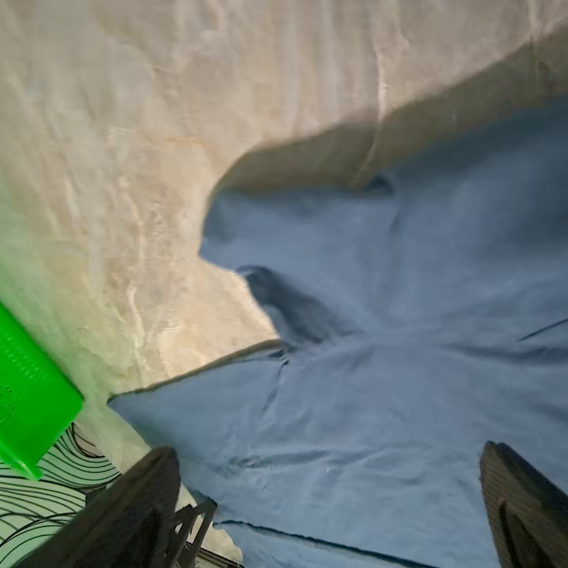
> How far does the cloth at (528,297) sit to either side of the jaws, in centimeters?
I'd say 8.1 centimeters right.
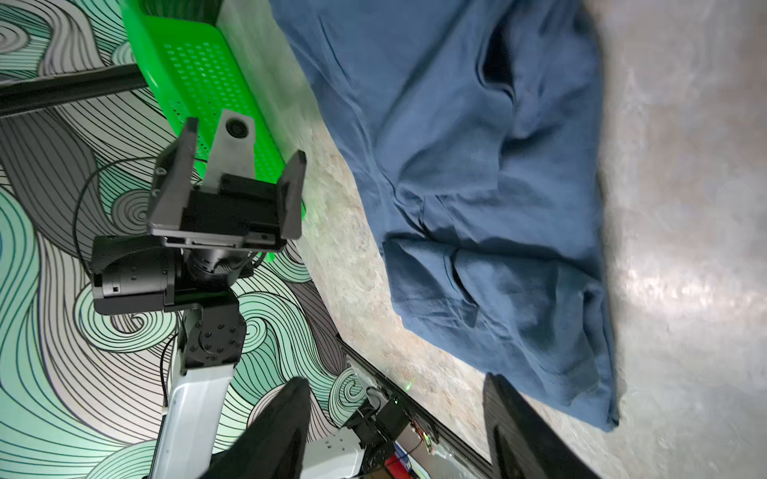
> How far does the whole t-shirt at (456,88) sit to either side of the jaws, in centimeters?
I'd say 3.6 centimeters right.
